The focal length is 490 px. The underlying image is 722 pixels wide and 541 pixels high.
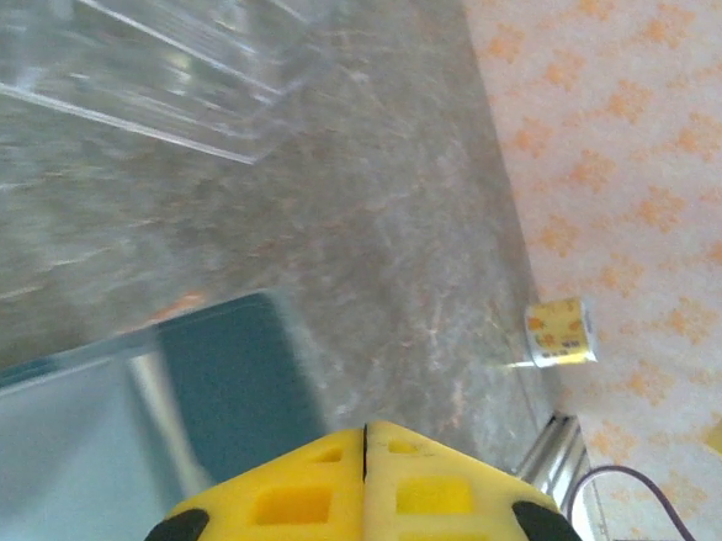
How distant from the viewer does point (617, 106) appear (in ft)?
1.999

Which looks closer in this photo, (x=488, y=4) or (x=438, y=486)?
(x=438, y=486)

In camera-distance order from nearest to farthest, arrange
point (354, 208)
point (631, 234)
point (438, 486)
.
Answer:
point (438, 486) < point (354, 208) < point (631, 234)

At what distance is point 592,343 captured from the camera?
0.517 metres

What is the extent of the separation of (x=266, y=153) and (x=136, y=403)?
0.440 ft

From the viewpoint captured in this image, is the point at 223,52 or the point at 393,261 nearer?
the point at 223,52

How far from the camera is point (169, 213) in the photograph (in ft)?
0.610

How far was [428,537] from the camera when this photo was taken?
5.7cm

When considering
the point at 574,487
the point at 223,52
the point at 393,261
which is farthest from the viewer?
the point at 574,487

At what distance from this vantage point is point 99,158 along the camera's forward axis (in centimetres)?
16.7

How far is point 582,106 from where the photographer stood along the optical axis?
0.633 meters

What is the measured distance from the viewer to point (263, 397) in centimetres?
20.3

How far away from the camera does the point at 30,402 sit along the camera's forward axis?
134 millimetres

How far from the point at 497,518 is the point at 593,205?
0.648m

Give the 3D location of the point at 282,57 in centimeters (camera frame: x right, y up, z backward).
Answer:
(-4.4, 12.0, -27.3)

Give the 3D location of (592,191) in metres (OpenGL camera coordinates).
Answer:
(0.304, 0.104, -0.629)

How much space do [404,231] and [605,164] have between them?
1.340ft

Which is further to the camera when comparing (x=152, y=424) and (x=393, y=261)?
(x=393, y=261)

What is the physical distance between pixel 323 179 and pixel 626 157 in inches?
19.47

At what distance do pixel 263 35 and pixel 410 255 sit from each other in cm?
17.1

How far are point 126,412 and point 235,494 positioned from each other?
0.347ft

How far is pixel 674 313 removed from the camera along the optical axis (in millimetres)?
583

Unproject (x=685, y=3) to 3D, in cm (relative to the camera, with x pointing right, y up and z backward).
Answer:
(38.7, 31.8, -56.7)
